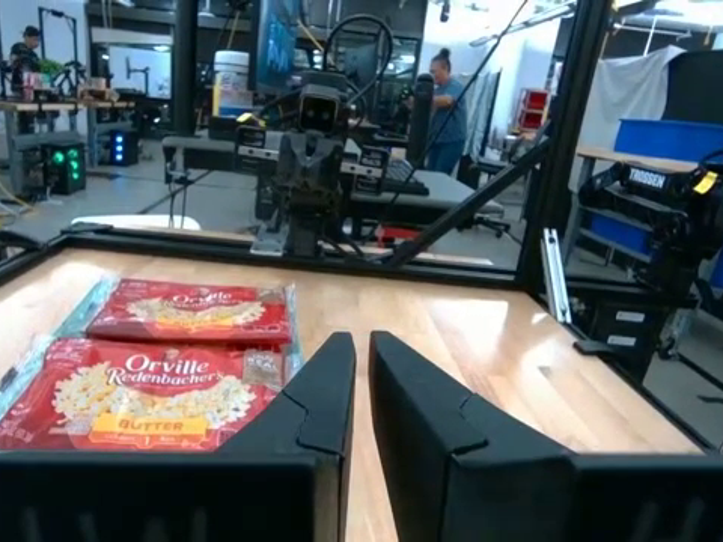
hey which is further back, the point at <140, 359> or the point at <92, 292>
For the point at <140, 359> versus the point at <92, 292>, the deeper object is the point at <92, 292>.

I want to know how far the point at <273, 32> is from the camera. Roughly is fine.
The point at <273, 32> sits 1.2 m from the camera.

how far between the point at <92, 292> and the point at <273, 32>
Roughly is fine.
In the real scene, the point at <92, 292> and the point at <273, 32> are separated by 1.0 m, point to point.

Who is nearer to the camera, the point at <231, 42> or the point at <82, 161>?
The point at <231, 42> and the point at <82, 161> differ in depth, and the closer of them is the point at <231, 42>.

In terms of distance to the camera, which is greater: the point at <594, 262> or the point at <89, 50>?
Of the point at <594, 262> and the point at <89, 50>, the one sitting further away is the point at <89, 50>.

